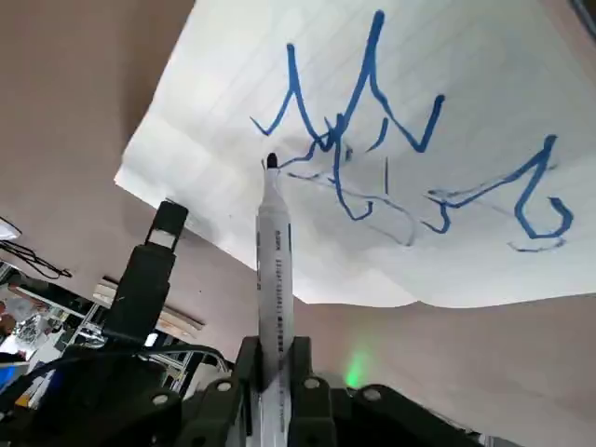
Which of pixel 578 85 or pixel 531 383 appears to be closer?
pixel 578 85

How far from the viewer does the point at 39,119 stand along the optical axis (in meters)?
0.25

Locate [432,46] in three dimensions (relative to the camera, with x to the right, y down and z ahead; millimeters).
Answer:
(39, -53, 105)

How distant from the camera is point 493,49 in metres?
0.10

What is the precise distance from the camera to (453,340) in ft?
1.04

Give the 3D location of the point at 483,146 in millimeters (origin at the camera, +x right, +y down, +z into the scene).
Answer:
(66, -28, 127)

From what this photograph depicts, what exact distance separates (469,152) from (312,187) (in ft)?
0.26

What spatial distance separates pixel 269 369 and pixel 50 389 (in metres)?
0.19

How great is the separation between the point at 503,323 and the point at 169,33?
0.879 feet

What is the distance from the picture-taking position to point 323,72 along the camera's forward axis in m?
0.13

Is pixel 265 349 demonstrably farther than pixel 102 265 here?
No

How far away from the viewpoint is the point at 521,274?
181 millimetres

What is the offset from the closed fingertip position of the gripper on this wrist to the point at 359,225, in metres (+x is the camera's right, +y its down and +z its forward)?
(0.042, -0.054, 0.042)

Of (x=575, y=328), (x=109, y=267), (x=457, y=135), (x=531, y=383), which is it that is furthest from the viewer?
(x=109, y=267)

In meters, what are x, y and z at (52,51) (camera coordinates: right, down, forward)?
(-0.125, -0.088, 0.181)

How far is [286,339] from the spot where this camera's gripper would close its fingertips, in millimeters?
19

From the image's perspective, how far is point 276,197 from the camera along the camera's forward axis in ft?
0.47

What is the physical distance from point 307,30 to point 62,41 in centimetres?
13.1

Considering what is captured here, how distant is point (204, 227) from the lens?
290mm

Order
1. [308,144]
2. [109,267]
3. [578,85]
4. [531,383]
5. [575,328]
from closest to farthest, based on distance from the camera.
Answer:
[578,85] → [308,144] → [575,328] → [531,383] → [109,267]

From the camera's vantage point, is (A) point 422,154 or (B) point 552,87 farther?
(A) point 422,154

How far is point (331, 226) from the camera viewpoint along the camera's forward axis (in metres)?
0.21

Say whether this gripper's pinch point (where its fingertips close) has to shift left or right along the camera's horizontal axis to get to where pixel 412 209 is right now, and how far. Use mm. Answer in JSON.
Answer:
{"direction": "right", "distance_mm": 62}

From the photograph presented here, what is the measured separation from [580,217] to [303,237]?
14.5 cm

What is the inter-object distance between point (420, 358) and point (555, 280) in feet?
0.86

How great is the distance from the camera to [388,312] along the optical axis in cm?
31.5

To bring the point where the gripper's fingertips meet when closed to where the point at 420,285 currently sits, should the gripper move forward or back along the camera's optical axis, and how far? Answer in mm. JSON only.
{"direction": "forward", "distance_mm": 73}
